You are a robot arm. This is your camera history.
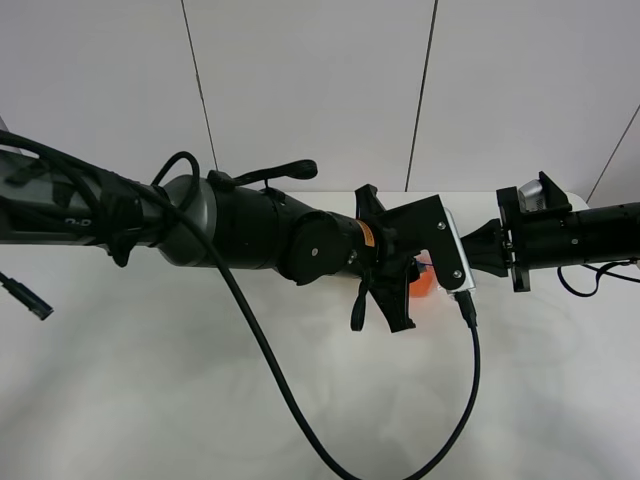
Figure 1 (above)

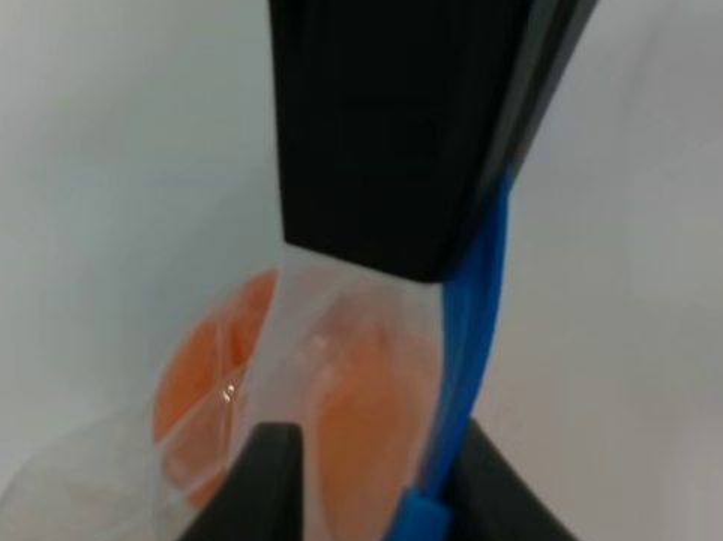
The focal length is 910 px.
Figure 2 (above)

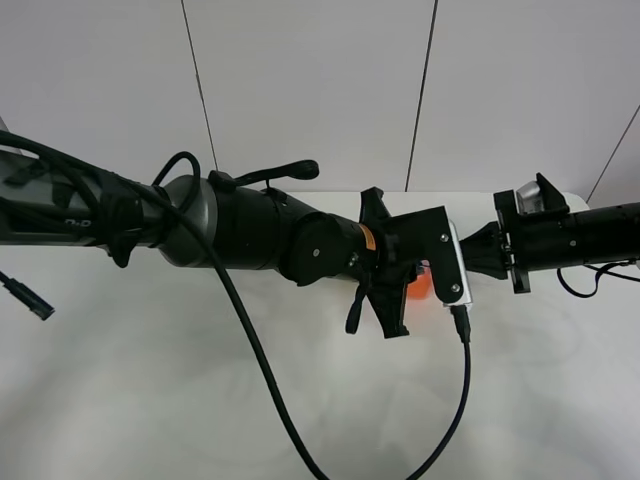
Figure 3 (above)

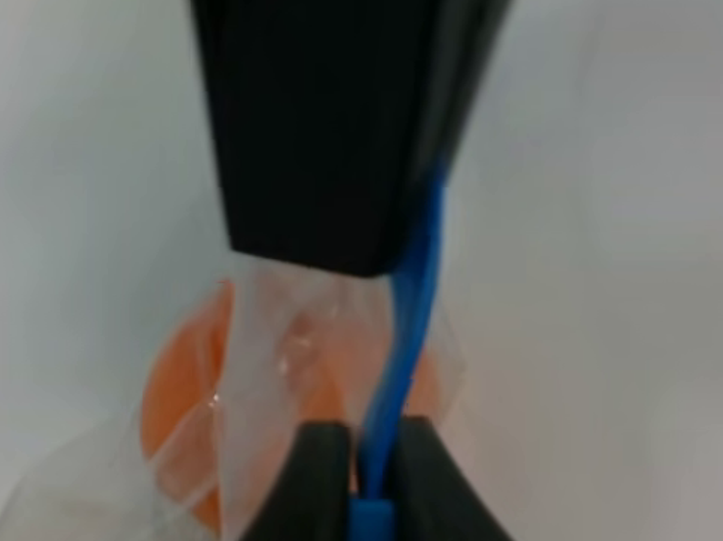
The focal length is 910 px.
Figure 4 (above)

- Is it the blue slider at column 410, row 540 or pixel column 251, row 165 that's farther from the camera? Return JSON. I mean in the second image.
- {"value": "pixel column 251, row 165"}
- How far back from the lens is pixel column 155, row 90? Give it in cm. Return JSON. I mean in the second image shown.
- {"value_cm": 33.3}
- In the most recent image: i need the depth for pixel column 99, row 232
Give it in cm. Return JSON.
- {"value_cm": 31.2}
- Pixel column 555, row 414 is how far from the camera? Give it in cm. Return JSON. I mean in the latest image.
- {"value_cm": 21.1}
